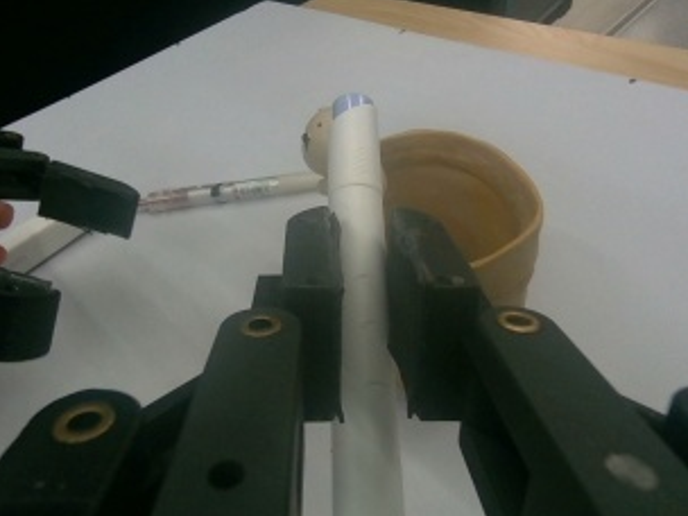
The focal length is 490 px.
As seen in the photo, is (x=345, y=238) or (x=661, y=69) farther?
(x=661, y=69)

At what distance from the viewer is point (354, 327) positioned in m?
0.090

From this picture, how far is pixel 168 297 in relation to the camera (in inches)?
10.08

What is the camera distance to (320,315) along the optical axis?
73 millimetres

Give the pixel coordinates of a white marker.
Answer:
(358, 243)

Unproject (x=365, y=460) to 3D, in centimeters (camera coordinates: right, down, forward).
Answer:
(0.3, 3.1, 7.6)

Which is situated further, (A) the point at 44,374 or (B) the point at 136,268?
(B) the point at 136,268

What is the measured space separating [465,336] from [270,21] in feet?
1.706

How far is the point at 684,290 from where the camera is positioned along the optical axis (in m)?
0.220

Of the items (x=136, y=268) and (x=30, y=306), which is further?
(x=136, y=268)

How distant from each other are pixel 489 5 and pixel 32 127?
4.356 feet

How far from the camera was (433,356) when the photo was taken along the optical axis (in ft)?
0.251

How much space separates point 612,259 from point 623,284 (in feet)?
0.052

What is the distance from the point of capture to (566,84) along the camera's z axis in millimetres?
349

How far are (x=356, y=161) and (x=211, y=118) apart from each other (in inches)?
12.06

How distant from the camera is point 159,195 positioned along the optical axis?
30.5 cm

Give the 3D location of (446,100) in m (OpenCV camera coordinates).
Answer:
(0.074, -0.113, 0.355)

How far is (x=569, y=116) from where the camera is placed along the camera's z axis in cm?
32.1
